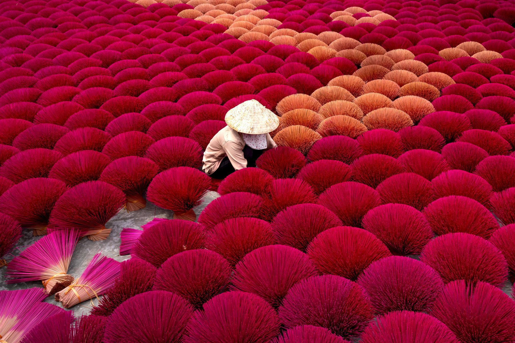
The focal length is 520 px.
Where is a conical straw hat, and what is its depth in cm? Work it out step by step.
Position in the image: (252, 118)
Edges: (225, 115), (278, 121)
Apparent size = √((278 - 225)² + (121 - 115)²) = 53 px
True size ≈ 39.1 cm
Depth = focal length × true size / apparent size = 520 × 39.1 / 53 = 383.6 cm
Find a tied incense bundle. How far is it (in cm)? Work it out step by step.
Position in the image: (90, 281)
Edges: (62, 303), (117, 261)
Apparent size = √((117 - 62)² + (303 - 261)²) = 69 px
True size ≈ 39.8 cm
Depth = focal length × true size / apparent size = 520 × 39.8 / 69 = 299.9 cm
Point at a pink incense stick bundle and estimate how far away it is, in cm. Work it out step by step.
Position in the image: (87, 209)
Edges: (48, 223), (124, 195)
Apparent size = √((124 - 48)² + (223 - 195)²) = 81 px
True size ≈ 53.2 cm
Depth = focal length × true size / apparent size = 520 × 53.2 / 81 = 341.5 cm
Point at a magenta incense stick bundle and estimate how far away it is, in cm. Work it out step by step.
Position in the image: (46, 261)
Edges: (7, 283), (77, 241)
Apparent size = √((77 - 7)² + (283 - 241)²) = 82 px
True size ≈ 49.5 cm
Depth = focal length × true size / apparent size = 520 × 49.5 / 82 = 313.9 cm
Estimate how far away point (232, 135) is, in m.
3.90
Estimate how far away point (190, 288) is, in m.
2.83
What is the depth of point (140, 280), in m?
2.89
